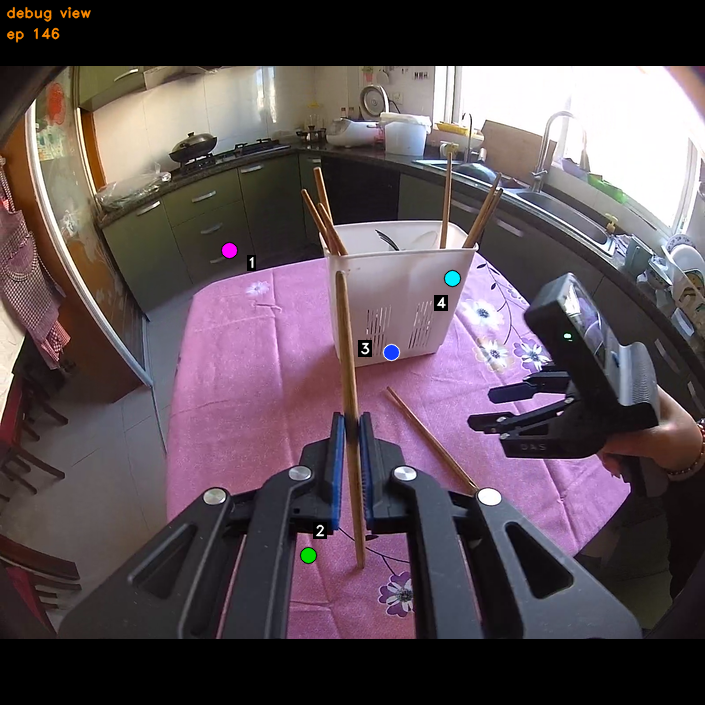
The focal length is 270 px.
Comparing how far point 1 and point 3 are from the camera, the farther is point 1.
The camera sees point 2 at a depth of 0.196 metres.
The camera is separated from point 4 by 0.244 metres.
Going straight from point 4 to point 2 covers 0.296 metres.
